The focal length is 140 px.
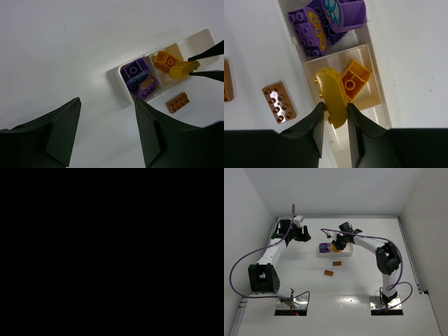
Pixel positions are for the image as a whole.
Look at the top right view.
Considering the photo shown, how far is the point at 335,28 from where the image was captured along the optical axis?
0.165 meters

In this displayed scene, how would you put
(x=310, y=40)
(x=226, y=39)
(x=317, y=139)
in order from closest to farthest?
1. (x=317, y=139)
2. (x=310, y=40)
3. (x=226, y=39)

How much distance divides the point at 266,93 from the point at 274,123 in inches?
2.22

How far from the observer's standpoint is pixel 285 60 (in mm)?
216

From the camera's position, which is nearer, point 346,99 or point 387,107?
point 346,99

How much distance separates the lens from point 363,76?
0.193 metres

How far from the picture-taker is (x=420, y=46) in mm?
227

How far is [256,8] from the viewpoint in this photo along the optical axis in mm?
200

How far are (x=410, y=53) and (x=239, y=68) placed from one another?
277 millimetres

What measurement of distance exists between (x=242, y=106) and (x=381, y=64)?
9.43 inches

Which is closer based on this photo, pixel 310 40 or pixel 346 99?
pixel 346 99

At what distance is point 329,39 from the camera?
0.628 ft

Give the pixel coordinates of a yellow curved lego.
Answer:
[331,94]

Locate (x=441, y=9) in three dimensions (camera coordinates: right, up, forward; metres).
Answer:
(0.165, 0.122, 0.219)

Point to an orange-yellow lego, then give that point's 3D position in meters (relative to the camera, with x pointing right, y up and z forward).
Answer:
[354, 80], at (0.021, 0.007, 0.186)

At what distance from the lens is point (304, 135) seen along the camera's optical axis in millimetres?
63

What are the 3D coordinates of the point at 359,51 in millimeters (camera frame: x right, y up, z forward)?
(32, 53, 215)

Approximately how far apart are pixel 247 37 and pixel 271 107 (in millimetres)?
112

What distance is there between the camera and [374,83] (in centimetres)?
19.9
